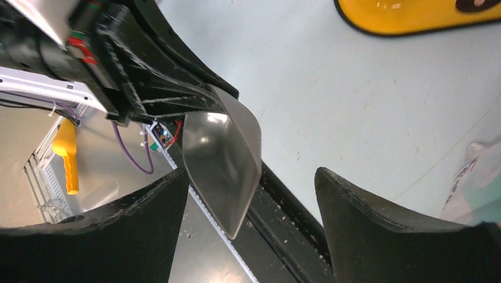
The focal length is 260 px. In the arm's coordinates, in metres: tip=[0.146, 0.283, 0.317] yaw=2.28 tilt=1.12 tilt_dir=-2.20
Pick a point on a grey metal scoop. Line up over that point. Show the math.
Grey metal scoop: pixel (221, 135)
Going straight down, the gripper lands at: (331, 183)
Gap right in the image ≈ -0.060 m
Gap up in the image ≈ 0.039 m
Image right, in the arm's axes = (cos(yaw), sin(yaw)) = (cos(2.28), sin(2.28)) = (-0.651, 0.759)
Image up, in the arm's axes = (-sin(yaw), cos(yaw)) = (-0.759, -0.651)
Move = gap right * image right + gap up * image up = -0.060 * (-0.651, 0.759) + 0.039 * (-0.759, -0.651) = (0.009, -0.071) m
New position = tip + move = (0.146, 0.283) + (0.009, -0.071) = (0.155, 0.212) m
Length of the move = sqrt(0.009^2 + (-0.071)^2) = 0.072 m
Lined up to begin with (within 0.02 m)? 0.072 >= 0.02, so no
